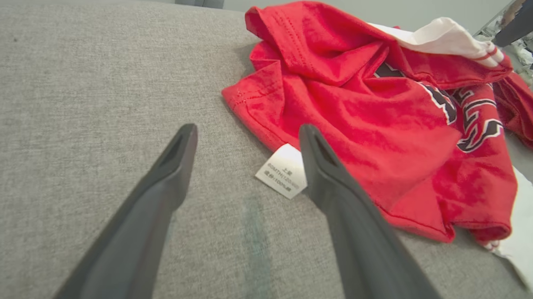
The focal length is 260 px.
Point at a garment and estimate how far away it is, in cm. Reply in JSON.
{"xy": [373, 132], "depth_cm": 16.9}
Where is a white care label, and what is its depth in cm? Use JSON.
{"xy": [283, 175], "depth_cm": 14.7}
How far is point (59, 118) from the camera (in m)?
0.140
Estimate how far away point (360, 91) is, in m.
0.206
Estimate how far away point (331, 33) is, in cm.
21.6
